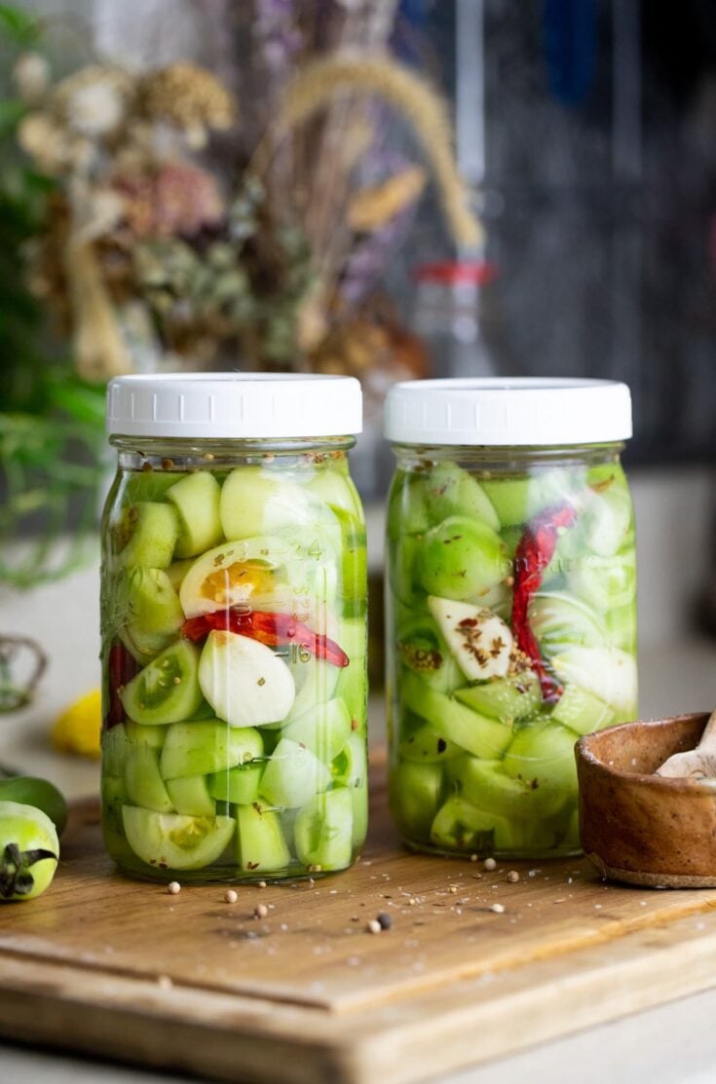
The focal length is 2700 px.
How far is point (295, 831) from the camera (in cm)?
97.5
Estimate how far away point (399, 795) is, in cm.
103.1
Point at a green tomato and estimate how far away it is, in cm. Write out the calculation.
Position in the image: (462, 559)
Opposite edges: (420, 570), (505, 549)
Span in the image = √((505 - 420)² + (570 - 549)²) = 88 px
True span ≈ 3.2 cm
Depth = focal length × true span / span in the image = 2700 × 3.2 / 88 = 98.2 cm
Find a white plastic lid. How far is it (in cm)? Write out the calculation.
Position in the image: (233, 405)
Opposite edges: (107, 405), (361, 405)
Span in the image = 361 - 107 = 254 px
True span ≈ 9.0 cm
Depth = focal length × true span / span in the image = 2700 × 9.0 / 254 = 95.7 cm
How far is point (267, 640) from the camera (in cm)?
95.6
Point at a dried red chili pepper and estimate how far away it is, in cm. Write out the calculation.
Position in the image: (532, 582)
Opposite edges: (543, 697), (546, 508)
Span in the image = √((546 - 543)² + (697 - 508)²) = 189 px
True span ≈ 7.0 cm
Depth = focal length × true span / span in the image = 2700 × 7.0 / 189 = 100.0 cm
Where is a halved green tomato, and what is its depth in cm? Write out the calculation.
Position in the image: (240, 577)
Opposite edges: (179, 592), (294, 558)
Span in the image = √((294 - 179)² + (592 - 558)²) = 120 px
True span ≈ 4.2 cm
Depth = focal length × true span / span in the image = 2700 × 4.2 / 120 = 94.5 cm
